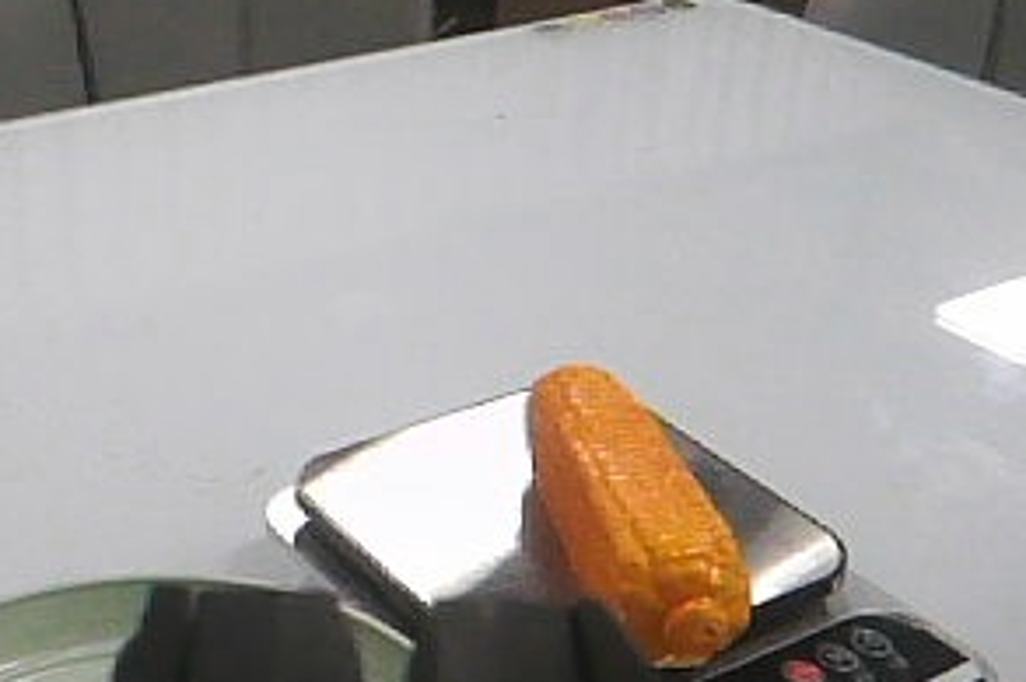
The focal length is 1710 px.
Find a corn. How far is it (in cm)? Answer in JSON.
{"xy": [642, 529], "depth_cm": 47.6}
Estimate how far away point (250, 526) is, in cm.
60.9
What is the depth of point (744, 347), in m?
0.739
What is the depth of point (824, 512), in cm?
62.4
